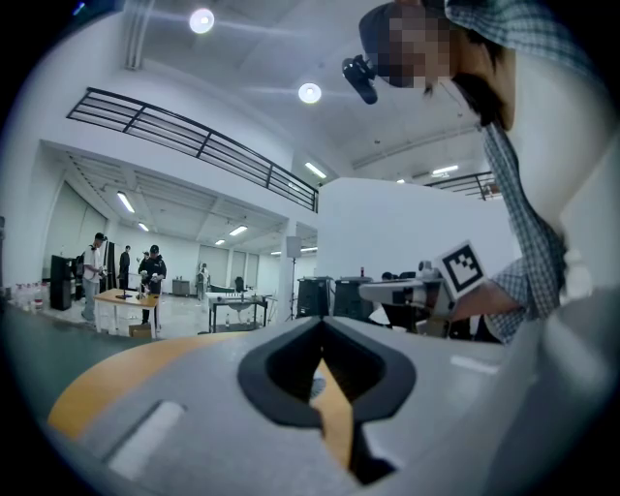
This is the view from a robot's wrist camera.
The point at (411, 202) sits 2.1 metres from the camera.
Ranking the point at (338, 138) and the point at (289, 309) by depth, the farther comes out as the point at (338, 138).
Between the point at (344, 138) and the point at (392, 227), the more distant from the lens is the point at (344, 138).
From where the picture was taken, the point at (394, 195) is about 2.3 metres away.
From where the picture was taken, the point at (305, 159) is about 3.1 metres away.
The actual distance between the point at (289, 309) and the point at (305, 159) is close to 3.2 metres.
